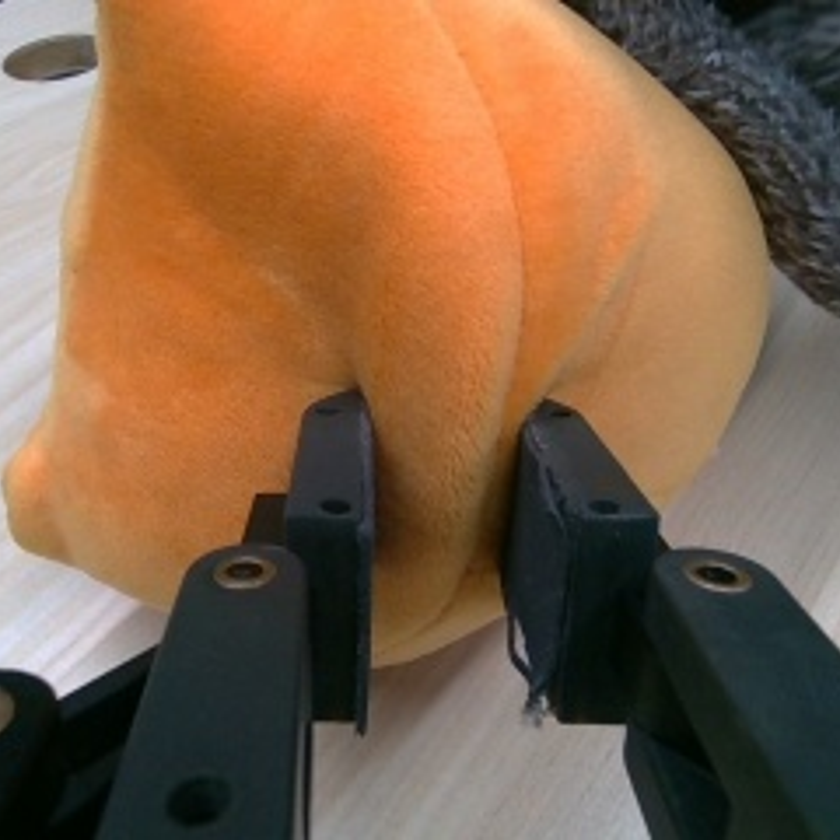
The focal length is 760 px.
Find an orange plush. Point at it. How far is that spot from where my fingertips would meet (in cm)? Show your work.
Where the fingertips would meet: at (435, 470), depth ≈ 11.4 cm
Orange plush: at (411, 208), depth ≈ 8.2 cm
Forward = object depth − fingertip depth = 8.2 − 11.4 = -3.2 cm
Right of the fingertips ≈ -0.5 cm
Down from the fingertips ≈ -3.0 cm
Total distance = √(forward² + right² + down²) = √((-3.2)² + (-0.5)² + (-3.0)²) = 4.4 cm
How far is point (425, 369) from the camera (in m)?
0.087
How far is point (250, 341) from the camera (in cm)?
9.6
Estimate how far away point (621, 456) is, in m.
0.116
